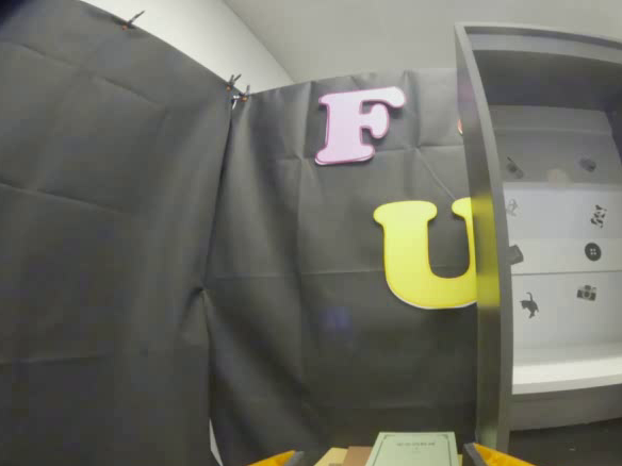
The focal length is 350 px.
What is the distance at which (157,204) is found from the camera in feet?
3.099

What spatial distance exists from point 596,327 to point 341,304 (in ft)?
2.148

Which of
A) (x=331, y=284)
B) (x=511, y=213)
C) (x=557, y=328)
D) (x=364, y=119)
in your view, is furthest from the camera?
(x=364, y=119)

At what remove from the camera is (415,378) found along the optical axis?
769mm

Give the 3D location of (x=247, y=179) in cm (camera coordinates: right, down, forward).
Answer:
(-22.0, -21.0, 114.3)

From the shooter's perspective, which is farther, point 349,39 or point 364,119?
point 349,39

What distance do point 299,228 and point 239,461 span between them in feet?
3.040

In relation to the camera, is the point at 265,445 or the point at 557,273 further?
the point at 265,445

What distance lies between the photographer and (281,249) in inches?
40.20

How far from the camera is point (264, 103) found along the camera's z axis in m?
1.276

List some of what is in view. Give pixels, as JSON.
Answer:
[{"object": "dark grey cabinet", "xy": [487, 249]}]

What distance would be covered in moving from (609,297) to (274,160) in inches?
42.48

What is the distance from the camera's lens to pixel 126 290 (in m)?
0.787

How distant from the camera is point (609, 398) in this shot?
41.6 cm

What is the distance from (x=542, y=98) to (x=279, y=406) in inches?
47.67

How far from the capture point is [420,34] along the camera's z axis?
2.099 meters

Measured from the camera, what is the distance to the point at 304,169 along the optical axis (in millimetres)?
1099

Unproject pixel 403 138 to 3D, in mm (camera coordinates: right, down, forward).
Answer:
(275, -348, 1019)
